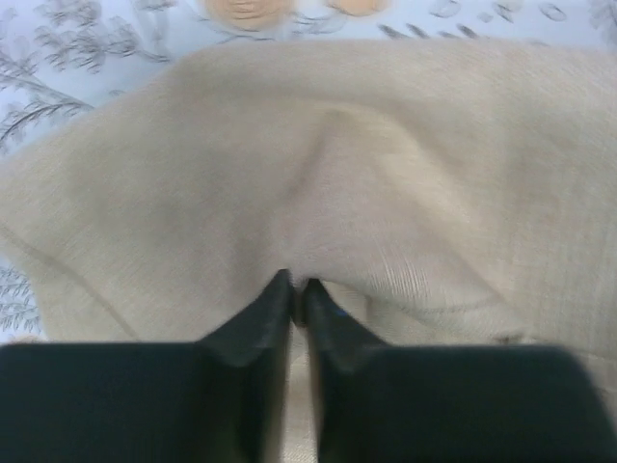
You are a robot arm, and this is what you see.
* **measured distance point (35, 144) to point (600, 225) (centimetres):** 22
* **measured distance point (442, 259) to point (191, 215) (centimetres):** 10
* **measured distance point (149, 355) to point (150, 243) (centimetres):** 14
